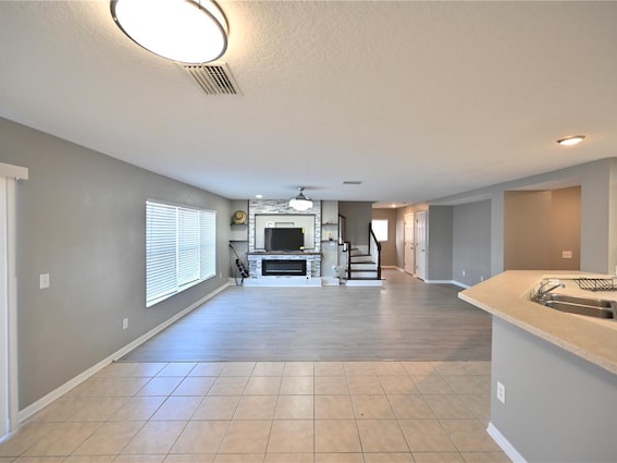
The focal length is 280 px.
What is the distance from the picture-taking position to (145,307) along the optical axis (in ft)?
13.1

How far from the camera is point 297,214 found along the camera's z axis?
8.03 meters

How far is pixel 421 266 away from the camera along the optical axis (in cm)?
859

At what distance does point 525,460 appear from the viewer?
1759 millimetres

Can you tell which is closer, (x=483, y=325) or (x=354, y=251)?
(x=483, y=325)

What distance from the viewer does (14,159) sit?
225cm

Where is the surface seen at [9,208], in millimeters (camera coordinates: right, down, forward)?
(-2267, -174, 2185)

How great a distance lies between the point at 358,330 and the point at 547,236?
4.03 m

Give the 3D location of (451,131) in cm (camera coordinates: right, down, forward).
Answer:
(119, -83, 228)

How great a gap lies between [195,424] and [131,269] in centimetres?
227

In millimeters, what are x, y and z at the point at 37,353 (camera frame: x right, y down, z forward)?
(-2300, 1037, 2442)

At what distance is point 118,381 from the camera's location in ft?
9.48

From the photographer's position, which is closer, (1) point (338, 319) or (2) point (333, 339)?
(2) point (333, 339)

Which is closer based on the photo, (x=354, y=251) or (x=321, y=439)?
(x=321, y=439)

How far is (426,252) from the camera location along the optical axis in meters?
8.23

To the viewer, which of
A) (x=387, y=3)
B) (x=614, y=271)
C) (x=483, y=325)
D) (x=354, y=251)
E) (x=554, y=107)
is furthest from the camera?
(x=354, y=251)

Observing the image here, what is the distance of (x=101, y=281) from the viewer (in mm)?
3196

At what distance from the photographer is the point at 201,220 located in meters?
6.05

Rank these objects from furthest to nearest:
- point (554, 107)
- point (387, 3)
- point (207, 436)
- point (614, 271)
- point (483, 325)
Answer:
1. point (483, 325)
2. point (614, 271)
3. point (207, 436)
4. point (554, 107)
5. point (387, 3)

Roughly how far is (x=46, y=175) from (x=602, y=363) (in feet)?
12.8

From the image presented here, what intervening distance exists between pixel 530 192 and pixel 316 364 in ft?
16.0

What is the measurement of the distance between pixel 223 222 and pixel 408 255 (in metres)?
6.35

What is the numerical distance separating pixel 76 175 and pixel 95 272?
1.03 meters
